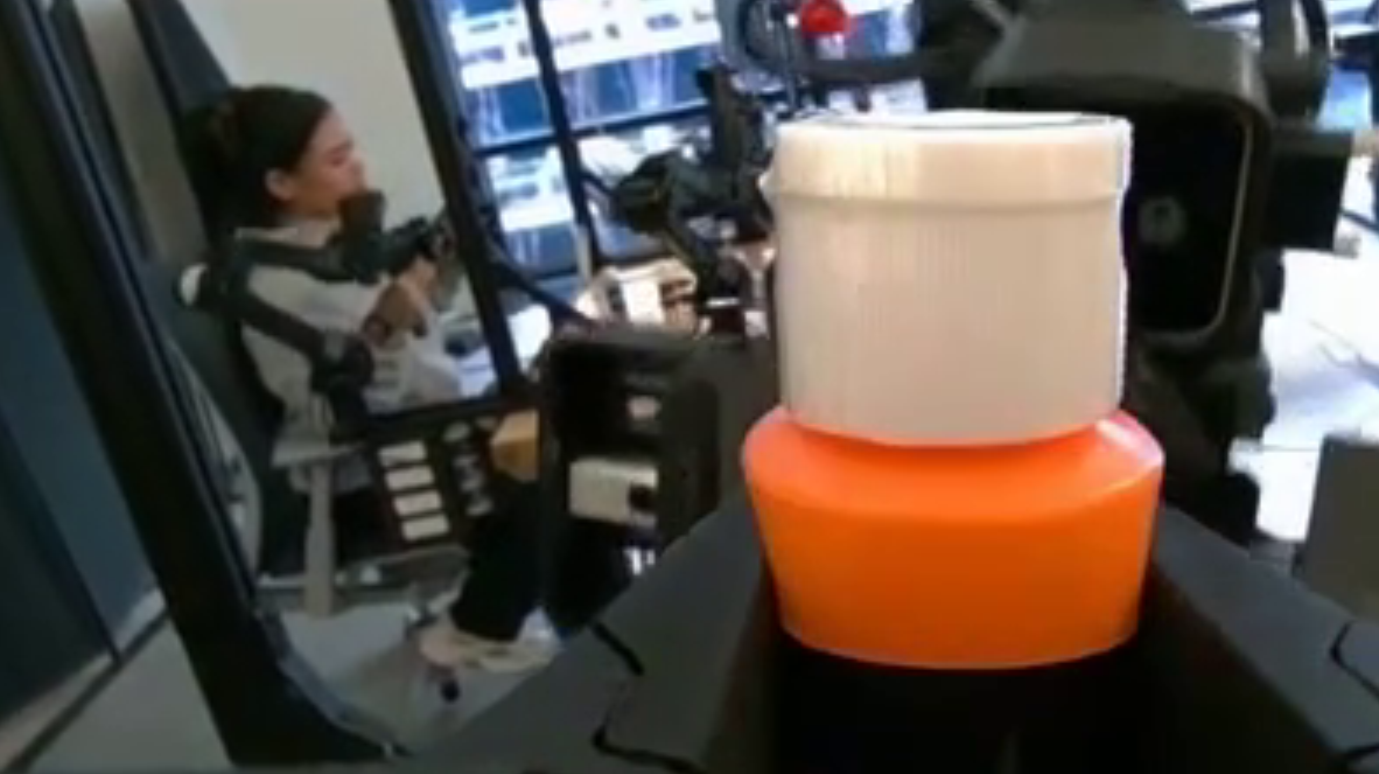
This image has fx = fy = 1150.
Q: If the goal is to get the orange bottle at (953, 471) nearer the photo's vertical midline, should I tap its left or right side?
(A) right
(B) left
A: A
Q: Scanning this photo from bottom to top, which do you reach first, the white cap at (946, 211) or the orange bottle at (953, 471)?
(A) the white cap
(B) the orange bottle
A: B
